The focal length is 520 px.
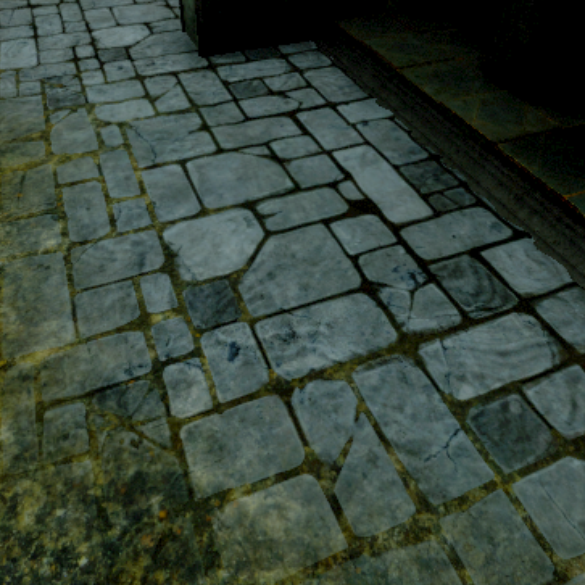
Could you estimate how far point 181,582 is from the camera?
2551 mm

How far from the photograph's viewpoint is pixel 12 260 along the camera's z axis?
3.76 m

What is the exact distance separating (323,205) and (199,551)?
270cm

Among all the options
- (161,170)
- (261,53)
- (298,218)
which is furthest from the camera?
(261,53)

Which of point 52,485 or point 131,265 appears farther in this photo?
point 131,265

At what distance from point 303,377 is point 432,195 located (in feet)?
7.13

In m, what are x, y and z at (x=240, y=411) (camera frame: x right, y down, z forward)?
(-0.31, 0.67, 3.10)

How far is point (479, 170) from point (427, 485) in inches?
115

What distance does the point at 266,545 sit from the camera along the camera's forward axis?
268cm

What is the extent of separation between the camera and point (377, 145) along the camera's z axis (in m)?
4.99

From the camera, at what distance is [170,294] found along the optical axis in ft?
11.9

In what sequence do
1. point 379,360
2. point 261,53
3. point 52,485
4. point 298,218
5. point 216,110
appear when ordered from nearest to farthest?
point 52,485, point 379,360, point 298,218, point 216,110, point 261,53

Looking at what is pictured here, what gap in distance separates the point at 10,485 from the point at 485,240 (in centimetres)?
359

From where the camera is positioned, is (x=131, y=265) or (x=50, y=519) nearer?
(x=50, y=519)

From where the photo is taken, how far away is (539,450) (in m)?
3.07

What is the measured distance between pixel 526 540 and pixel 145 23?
23.8 feet

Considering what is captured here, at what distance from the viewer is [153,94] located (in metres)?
5.50

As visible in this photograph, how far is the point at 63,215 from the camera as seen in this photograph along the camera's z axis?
4.12m

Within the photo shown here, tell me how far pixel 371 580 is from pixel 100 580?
4.09ft

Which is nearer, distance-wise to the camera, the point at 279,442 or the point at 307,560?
the point at 307,560

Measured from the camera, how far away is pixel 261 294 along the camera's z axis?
3685 mm

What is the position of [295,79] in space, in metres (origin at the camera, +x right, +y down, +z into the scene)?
(0.04, -2.55, 5.85)

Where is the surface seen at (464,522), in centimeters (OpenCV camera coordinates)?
(85, 111, 280)
